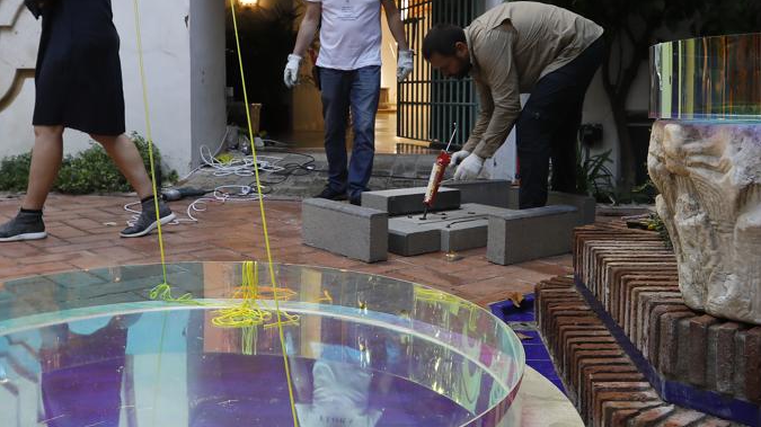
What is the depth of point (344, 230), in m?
3.953
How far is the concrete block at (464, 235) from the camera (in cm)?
411.7
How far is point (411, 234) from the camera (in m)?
4.070
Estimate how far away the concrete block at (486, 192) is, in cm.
504.3
